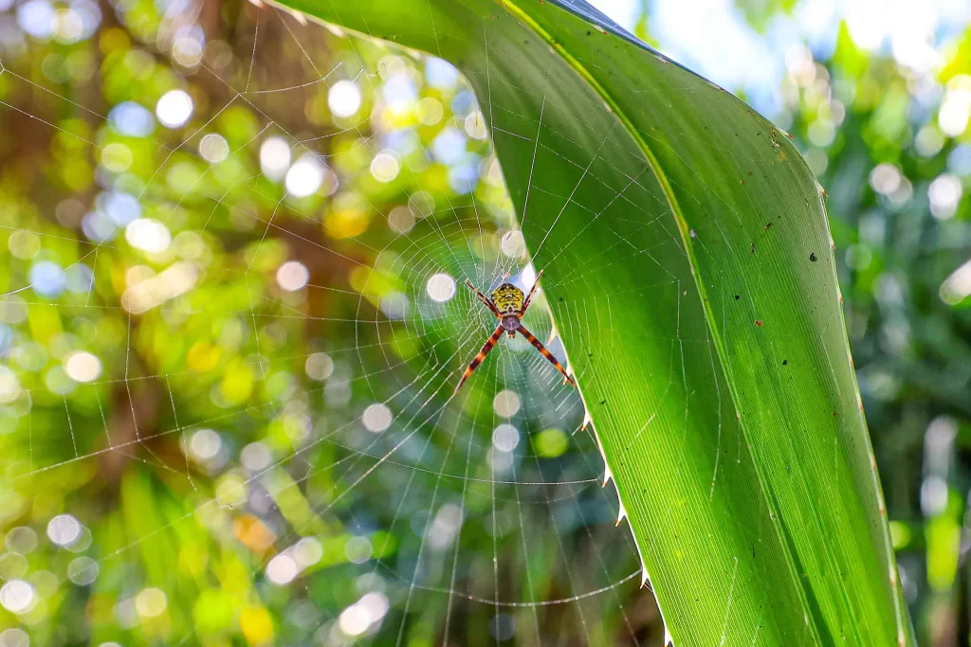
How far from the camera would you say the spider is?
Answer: ~243 millimetres
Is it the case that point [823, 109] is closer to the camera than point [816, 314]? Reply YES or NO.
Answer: NO
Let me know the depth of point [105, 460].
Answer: ~236 millimetres
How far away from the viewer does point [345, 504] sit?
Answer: ~269 millimetres
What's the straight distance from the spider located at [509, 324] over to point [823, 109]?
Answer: ~147 millimetres
